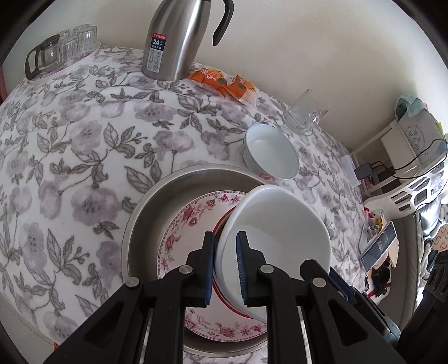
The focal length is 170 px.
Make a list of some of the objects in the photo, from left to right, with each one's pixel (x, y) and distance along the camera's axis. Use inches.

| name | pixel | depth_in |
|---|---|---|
| stainless steel basin | [146, 227] | 6.4 |
| orange snack packet | [212, 80] | 12.8 |
| white floral plate | [218, 321] | 6.0 |
| orange snack packet | [242, 90] | 13.5 |
| clear glass mug | [306, 112] | 14.3 |
| black power adapter | [366, 170] | 16.4 |

